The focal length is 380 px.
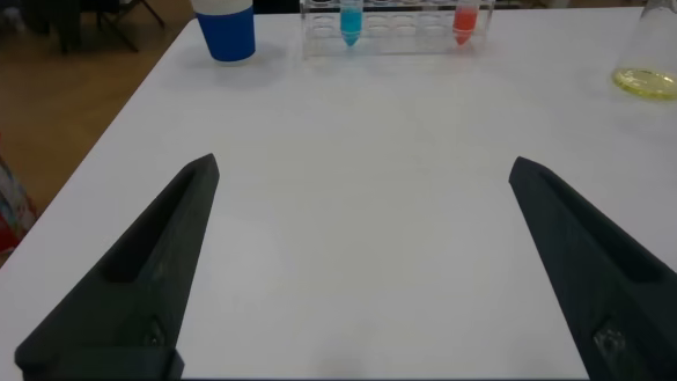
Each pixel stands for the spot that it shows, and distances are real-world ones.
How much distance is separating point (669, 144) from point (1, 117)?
7.581ft

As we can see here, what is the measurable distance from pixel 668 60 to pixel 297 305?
1.447 ft

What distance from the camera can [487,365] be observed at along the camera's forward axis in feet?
0.710

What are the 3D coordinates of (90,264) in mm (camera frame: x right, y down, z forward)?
(-180, 54, 269)

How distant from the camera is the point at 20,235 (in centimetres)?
111.0

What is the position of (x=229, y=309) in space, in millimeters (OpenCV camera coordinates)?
(-70, 77, 242)

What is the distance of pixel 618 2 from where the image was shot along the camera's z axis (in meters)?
2.581

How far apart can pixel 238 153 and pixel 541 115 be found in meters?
0.314

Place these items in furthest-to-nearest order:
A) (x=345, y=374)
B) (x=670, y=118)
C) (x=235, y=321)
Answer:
(x=670, y=118) → (x=235, y=321) → (x=345, y=374)

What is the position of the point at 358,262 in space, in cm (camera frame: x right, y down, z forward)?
(1.4, 5.1, 26.7)

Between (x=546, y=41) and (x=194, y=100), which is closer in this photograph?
(x=194, y=100)

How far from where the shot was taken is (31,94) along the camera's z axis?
5.975 feet

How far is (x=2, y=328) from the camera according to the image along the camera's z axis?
23.4cm

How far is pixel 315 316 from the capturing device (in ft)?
0.783

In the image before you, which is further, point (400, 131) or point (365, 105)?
point (365, 105)

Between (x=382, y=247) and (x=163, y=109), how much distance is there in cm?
29.2

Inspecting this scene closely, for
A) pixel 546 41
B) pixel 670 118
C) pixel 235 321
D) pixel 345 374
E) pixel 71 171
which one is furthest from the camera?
pixel 71 171

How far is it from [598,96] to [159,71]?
1.723 feet

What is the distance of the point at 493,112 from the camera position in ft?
1.299

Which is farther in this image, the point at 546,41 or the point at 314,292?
the point at 546,41

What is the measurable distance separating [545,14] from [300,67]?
0.416 meters

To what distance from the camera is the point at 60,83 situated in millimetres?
1892

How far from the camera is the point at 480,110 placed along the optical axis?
1.312 feet
